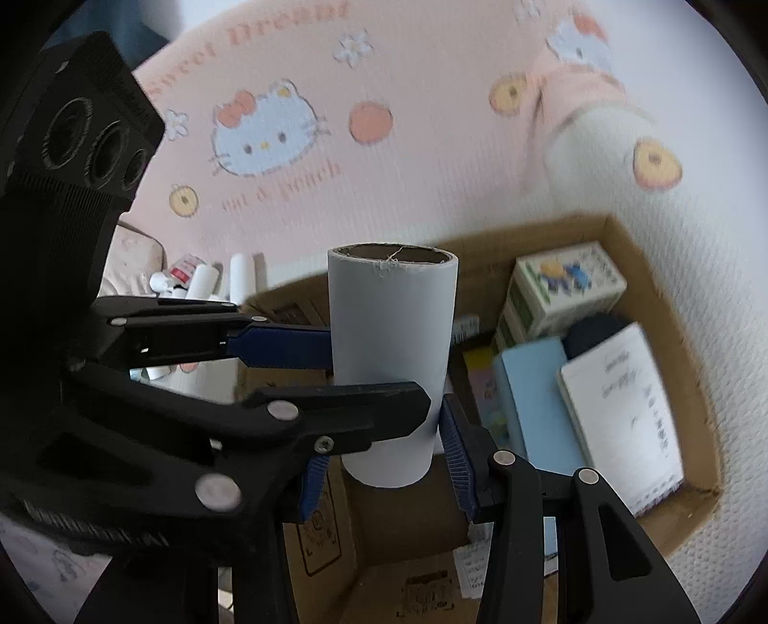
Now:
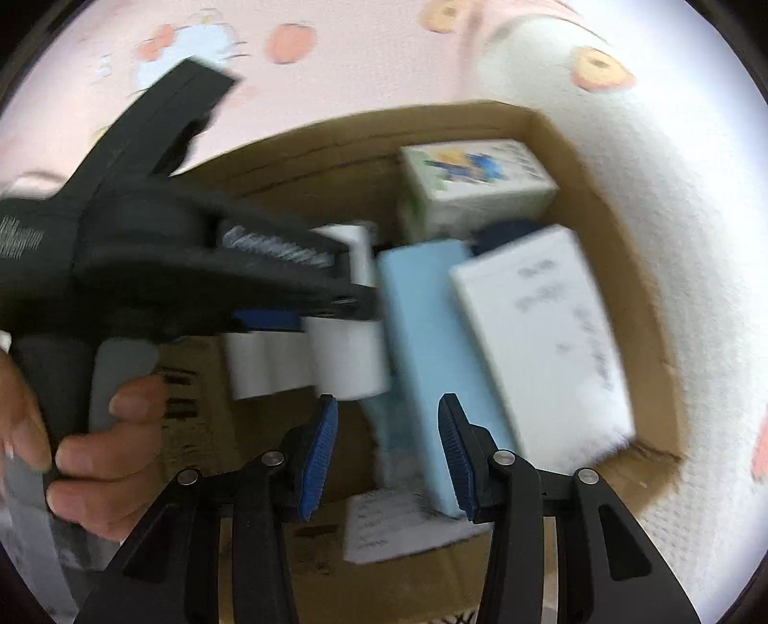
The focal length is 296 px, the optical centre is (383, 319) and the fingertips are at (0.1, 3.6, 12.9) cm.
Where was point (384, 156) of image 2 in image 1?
[496, 264]
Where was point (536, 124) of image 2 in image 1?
[610, 227]
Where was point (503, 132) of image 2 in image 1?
[586, 238]
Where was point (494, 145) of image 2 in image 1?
[581, 252]
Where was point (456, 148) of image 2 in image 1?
[555, 259]
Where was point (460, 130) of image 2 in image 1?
[556, 240]
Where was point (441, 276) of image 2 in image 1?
[545, 373]
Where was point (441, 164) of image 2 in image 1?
[546, 277]
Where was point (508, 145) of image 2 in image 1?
[591, 251]
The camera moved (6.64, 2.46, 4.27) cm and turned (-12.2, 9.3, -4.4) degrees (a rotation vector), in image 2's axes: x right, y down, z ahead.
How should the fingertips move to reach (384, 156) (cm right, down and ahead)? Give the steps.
Same point in image 1: (496, 264)
Lens distortion: too large to triangulate
Depth ≈ 16.1 cm
Right of the camera ≈ 0.0 cm
Down from the camera ≈ -10.0 cm
Offset = (right, down, depth) - fingertips = (0.0, -10.0, 16.1) - (0.1, 3.6, 12.9) = (-0.1, -13.6, 3.2) cm
Would the fingertips close on that exact spot? no
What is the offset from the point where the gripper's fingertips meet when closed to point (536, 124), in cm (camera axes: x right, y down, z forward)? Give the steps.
Same point in image 1: (610, 227)
Lens distortion: too large to triangulate
Depth ≈ 14.5 cm
Right of the camera ≈ 10.2 cm
Down from the camera ≈ -13.1 cm
Offset = (right, down, depth) - fingertips = (10.2, -13.1, 14.5) - (0.1, 3.6, 12.9) = (10.1, -16.7, 1.6) cm
Would the fingertips close on that exact spot? no
